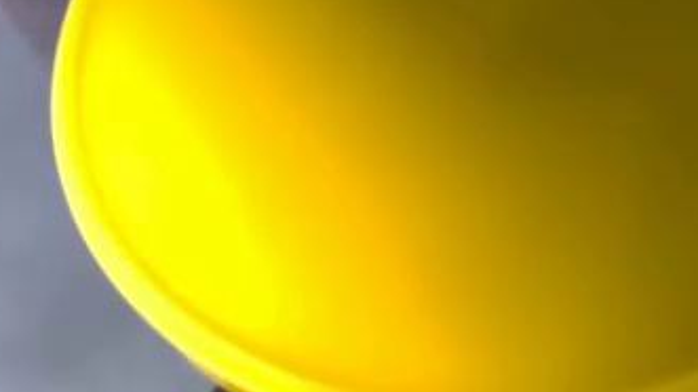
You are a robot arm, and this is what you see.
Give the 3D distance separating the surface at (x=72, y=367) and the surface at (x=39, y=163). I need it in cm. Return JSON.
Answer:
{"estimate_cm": 10.4}
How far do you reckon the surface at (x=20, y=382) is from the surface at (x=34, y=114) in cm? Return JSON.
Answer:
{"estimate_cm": 13.4}
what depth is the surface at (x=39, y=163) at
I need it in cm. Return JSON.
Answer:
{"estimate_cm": 32.7}
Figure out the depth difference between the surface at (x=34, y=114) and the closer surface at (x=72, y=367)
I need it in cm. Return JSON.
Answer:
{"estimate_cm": 7.4}
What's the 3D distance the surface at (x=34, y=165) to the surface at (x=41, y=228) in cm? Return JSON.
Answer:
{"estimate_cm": 3.5}
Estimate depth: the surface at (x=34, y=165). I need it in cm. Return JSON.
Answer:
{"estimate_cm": 32.7}
